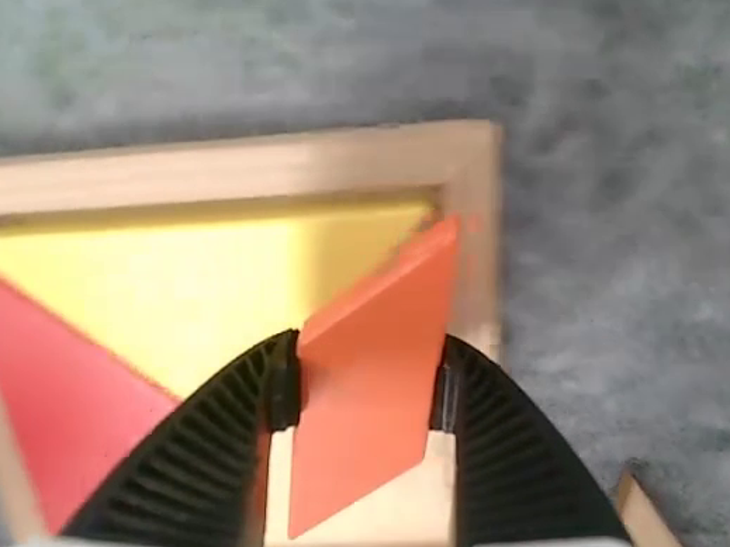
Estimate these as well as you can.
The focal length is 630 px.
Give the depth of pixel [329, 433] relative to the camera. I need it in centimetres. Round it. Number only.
13
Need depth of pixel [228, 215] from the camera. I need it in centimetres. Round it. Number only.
14
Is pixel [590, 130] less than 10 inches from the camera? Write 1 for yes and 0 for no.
1
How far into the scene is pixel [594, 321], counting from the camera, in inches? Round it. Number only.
6
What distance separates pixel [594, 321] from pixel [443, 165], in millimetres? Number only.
52
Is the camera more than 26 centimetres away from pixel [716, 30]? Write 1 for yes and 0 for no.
0
